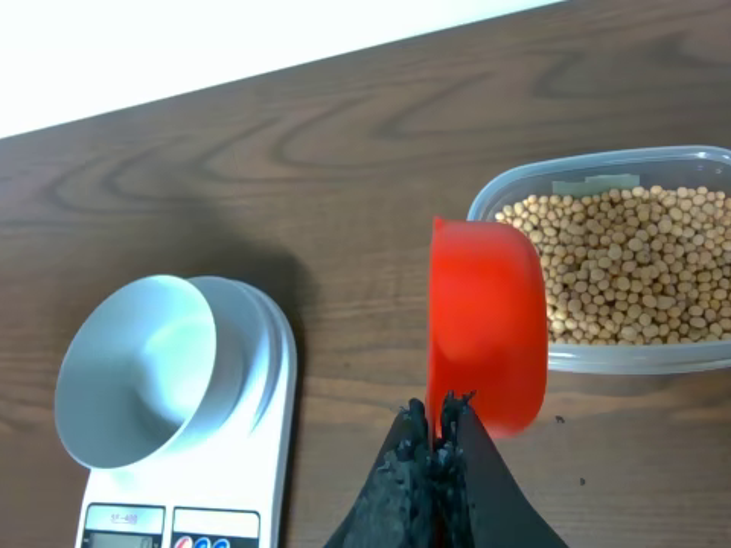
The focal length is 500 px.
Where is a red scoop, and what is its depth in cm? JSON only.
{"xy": [489, 334], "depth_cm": 11.0}
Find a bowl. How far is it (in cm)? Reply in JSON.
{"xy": [716, 168], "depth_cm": 26.1}
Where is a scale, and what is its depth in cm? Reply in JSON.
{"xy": [194, 500], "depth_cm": 32.2}
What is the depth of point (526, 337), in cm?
11.2
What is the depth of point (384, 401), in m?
0.33
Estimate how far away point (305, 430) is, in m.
0.34
